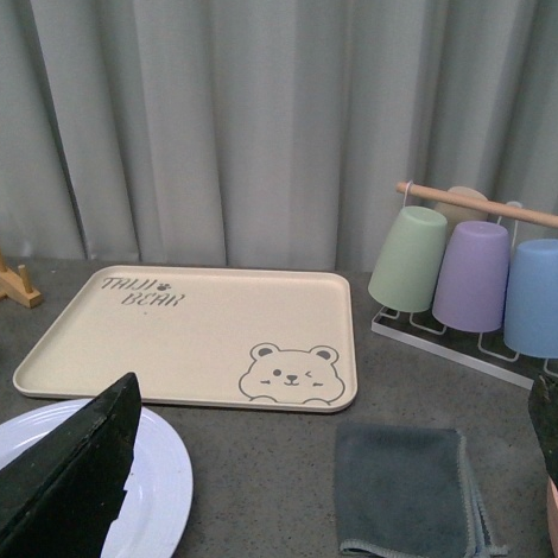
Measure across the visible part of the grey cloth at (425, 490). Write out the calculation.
Actual size ≈ 12.3 cm
Endpoints: (334, 490), (479, 490)
Size in pixels = 479 - 334 = 145 px
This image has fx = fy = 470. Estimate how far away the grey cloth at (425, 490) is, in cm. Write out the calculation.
Depth = focal length · actual size / size in pixels = 470 · 12.3 / 145 = 39.9 cm
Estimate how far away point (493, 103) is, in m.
0.621
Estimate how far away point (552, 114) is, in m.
0.624
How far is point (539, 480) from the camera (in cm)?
41.8
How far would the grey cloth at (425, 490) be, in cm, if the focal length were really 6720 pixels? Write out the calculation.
Depth = focal length · actual size / size in pixels = 6720 · 12.3 / 145 = 570.0 cm
